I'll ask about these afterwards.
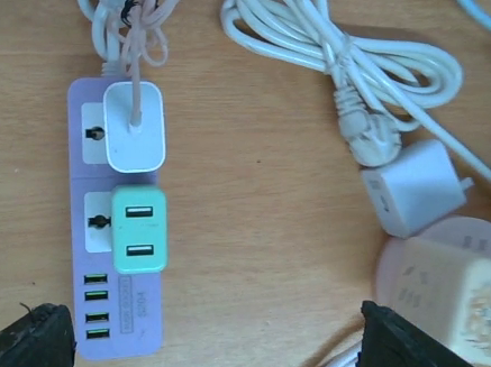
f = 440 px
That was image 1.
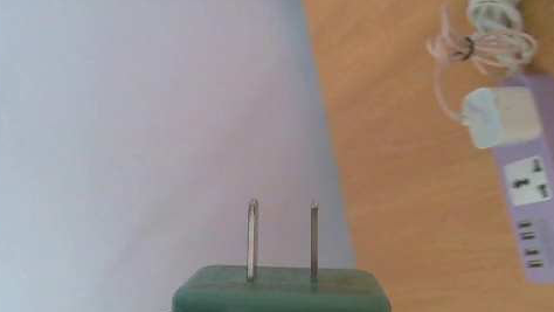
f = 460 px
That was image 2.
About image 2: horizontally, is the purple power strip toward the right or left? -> Right.
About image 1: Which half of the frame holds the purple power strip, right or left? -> Left.
